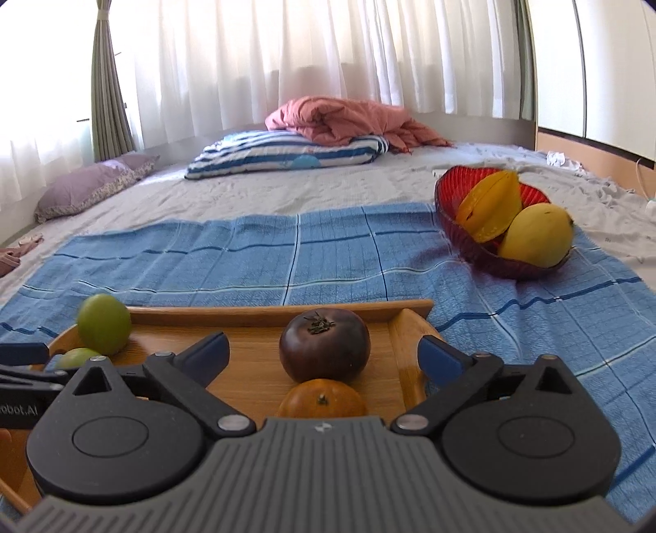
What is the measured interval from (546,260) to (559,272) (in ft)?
0.17

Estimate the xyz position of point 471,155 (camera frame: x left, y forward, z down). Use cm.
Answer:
(-55.4, 101.8, -40.2)

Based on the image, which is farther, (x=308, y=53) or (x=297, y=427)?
(x=308, y=53)

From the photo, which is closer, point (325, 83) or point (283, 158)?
point (283, 158)

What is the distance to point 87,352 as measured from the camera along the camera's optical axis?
175 millimetres

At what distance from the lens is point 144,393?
0.07m

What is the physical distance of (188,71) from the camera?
1.26m

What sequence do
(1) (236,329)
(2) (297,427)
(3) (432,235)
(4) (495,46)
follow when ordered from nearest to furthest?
(2) (297,427) < (1) (236,329) < (3) (432,235) < (4) (495,46)

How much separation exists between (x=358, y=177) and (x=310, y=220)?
359mm

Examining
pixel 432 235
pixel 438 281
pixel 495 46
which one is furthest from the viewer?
pixel 495 46

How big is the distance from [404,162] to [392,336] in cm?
82.1

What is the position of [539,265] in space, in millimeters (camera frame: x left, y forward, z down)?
(-257, 302, 4)

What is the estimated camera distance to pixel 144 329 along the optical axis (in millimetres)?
279

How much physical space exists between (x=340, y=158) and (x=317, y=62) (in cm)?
75.6

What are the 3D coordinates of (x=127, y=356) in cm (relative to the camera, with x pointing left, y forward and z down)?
(19.3, 24.3, 9.3)

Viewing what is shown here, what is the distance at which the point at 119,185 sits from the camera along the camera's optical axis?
1.14 meters

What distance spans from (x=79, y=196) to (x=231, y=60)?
0.98 m

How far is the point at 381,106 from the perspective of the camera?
1121 mm

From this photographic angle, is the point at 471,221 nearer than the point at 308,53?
Yes

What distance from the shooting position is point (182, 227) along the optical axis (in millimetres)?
502

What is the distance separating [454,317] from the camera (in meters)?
0.27

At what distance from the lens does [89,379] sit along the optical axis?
6.5cm

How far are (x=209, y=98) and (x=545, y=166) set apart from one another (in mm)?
1556
